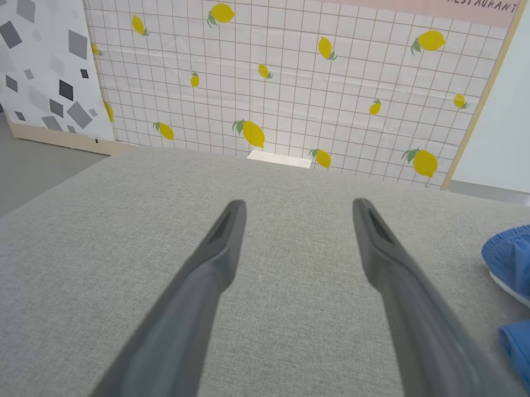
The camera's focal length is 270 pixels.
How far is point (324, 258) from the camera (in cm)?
25.3
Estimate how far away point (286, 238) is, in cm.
27.2
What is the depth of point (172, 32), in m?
0.805
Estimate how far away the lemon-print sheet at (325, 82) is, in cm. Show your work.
True size ≈ 119.8 cm
Edge pixels: (100, 50), (477, 104)
Size in pixels = √((477 − 100)² + (104 − 50)²) = 381 px
Depth = focal length × true size / size in pixels = 270 × 119.8 / 381 = 84.9 cm
